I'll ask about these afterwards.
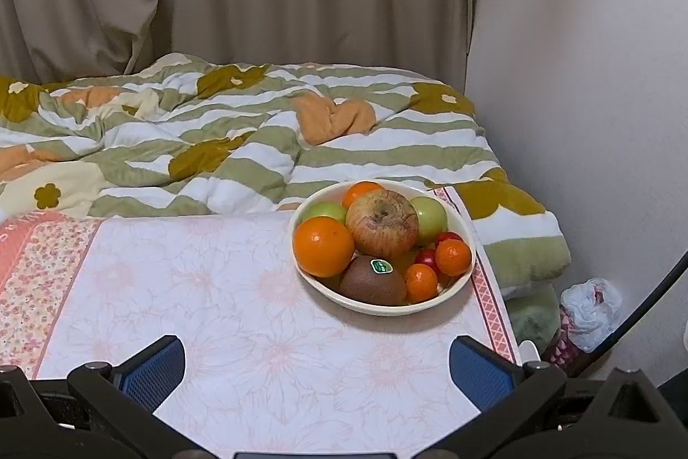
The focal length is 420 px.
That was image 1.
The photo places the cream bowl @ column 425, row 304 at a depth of 37 cm.
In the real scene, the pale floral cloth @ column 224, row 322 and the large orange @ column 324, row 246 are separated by 12 cm, point to point.
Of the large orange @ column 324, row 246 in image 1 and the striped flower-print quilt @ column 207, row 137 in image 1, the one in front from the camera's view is the large orange.
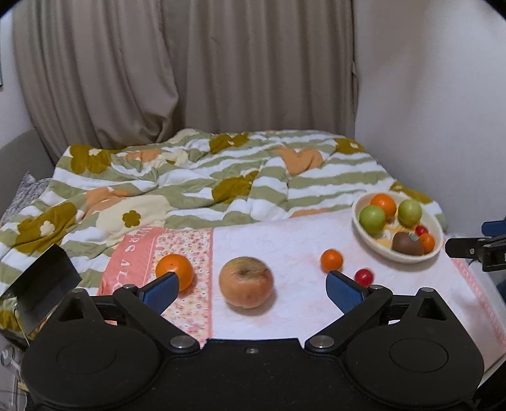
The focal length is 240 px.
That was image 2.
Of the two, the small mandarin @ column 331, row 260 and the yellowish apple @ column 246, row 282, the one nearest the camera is the yellowish apple.
